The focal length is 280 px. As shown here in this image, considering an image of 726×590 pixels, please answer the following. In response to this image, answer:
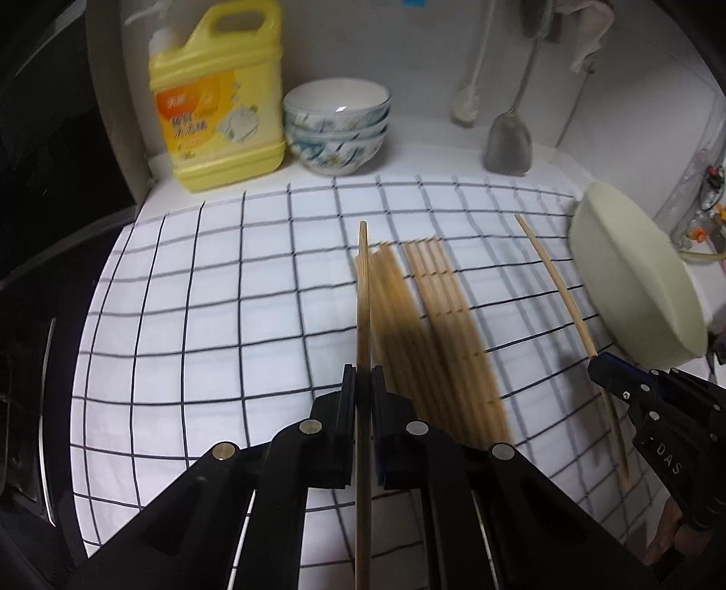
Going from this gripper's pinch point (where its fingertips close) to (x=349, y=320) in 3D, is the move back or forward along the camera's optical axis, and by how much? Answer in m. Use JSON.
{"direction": "forward", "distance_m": 0.072}

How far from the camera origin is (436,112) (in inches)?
13.49

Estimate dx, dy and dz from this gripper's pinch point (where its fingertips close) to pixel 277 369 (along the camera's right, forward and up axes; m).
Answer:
(-0.058, 0.048, -0.010)

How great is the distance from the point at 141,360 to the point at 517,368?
29.6cm

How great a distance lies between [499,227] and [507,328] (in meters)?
0.133

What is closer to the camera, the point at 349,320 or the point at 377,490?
the point at 377,490

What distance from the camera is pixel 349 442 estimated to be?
7.3cm

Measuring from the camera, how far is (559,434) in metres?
0.163

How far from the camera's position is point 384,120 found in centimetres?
25.0

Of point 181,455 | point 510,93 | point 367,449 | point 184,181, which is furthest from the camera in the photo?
point 510,93

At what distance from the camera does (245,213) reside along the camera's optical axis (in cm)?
24.3

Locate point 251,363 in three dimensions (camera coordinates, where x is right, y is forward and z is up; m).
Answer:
(-0.077, 0.178, -0.041)

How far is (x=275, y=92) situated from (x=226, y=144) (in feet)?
0.247

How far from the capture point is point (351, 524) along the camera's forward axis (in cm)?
12.7

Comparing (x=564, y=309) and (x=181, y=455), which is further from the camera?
(x=564, y=309)

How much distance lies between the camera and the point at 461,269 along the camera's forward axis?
0.241 meters

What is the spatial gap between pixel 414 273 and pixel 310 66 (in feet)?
0.953

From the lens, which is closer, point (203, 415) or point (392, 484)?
point (392, 484)

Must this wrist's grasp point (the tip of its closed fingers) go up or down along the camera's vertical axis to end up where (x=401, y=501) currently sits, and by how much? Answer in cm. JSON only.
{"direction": "down", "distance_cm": 8.6}

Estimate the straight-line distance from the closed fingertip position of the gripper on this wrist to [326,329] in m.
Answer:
0.073

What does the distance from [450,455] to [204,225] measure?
27.2 cm

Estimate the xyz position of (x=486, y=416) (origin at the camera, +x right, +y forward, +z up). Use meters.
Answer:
(0.086, 0.169, -0.079)

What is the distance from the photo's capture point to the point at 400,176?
285 mm

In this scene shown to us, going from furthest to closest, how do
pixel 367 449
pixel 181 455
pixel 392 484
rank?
1. pixel 181 455
2. pixel 367 449
3. pixel 392 484

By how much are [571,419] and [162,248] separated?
403mm

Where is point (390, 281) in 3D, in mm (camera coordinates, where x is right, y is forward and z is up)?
(22, 223, 18)

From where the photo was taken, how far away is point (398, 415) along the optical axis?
8.4 centimetres
